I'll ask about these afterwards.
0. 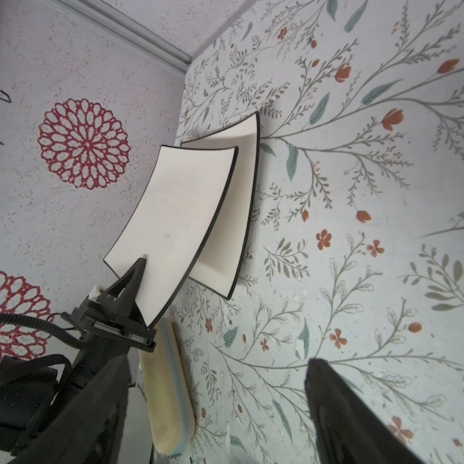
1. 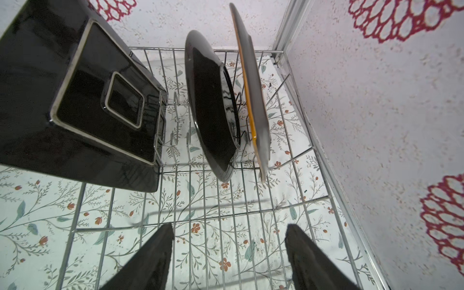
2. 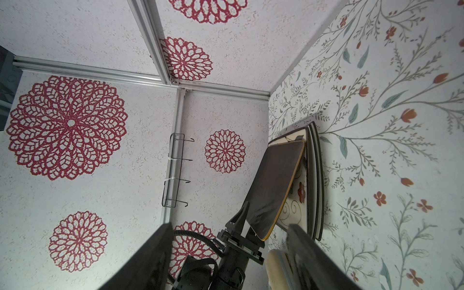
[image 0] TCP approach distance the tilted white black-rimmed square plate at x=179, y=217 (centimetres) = 26.4
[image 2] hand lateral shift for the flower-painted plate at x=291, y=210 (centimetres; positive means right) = 14.3
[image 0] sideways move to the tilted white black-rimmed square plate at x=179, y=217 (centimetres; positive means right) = -5.1
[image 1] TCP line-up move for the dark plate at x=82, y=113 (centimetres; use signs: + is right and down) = [-15.2, -3.6]
